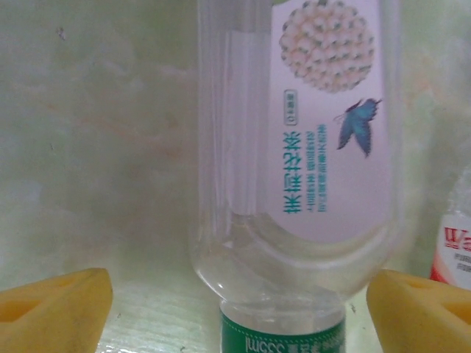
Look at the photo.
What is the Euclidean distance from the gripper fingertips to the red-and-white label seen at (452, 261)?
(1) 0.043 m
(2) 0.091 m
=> (2) 0.091 m
